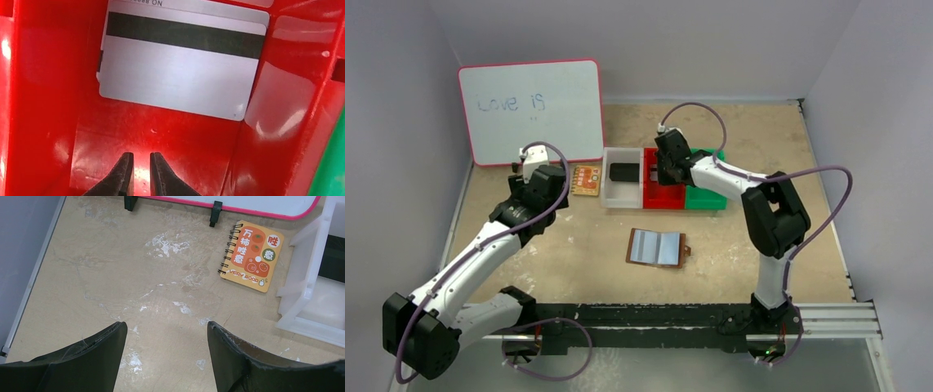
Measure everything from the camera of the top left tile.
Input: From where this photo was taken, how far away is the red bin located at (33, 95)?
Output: 11.7cm.
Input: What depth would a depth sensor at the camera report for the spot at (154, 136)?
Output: 17.9cm.
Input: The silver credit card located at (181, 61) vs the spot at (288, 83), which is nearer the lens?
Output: The spot at (288, 83).
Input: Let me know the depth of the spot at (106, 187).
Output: 9.3cm.
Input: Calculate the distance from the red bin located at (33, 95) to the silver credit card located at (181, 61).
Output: 8.2cm.
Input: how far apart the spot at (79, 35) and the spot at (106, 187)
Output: 8.7cm.
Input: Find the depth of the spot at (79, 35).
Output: 15.0cm.
